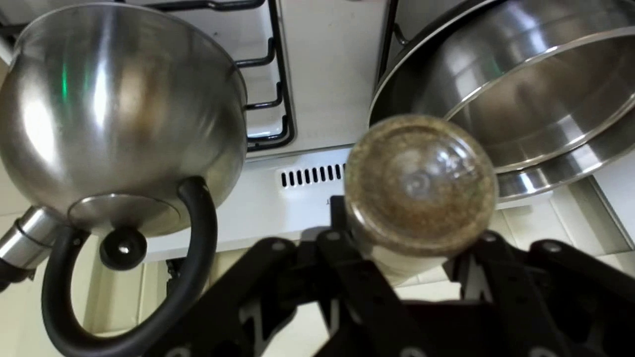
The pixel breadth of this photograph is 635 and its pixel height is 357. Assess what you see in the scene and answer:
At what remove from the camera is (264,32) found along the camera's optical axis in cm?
34.1

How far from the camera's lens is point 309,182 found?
50.4 centimetres

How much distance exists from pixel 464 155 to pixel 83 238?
29.1cm

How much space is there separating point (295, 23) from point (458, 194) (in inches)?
10.80

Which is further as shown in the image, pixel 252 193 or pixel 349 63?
pixel 252 193

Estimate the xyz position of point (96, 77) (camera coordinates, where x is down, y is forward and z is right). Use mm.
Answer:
(-71, 252, -155)

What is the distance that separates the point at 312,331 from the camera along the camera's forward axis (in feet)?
1.641

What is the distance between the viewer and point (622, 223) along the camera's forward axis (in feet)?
1.697

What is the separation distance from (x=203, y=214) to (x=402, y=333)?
20.8 centimetres

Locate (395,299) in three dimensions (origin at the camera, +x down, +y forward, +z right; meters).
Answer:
(0.029, 0.088, 0.018)

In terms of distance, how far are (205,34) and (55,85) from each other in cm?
11.5

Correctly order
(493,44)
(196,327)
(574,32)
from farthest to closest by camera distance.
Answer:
(493,44) > (574,32) > (196,327)

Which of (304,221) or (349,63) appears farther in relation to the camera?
(304,221)

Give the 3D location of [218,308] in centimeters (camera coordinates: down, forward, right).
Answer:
(3.2, 9.0, -2.5)

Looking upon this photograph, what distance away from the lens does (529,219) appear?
587 millimetres

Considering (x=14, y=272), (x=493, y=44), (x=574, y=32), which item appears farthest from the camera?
(x=14, y=272)

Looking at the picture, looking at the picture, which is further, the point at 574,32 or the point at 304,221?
the point at 304,221

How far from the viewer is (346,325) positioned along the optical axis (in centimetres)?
9.0

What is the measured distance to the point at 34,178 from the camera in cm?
25.2

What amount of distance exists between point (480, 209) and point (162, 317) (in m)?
0.200

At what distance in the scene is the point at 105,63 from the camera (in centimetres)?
25.5

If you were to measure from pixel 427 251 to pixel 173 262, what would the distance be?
0.525m

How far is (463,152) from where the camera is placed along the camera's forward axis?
11.7 centimetres
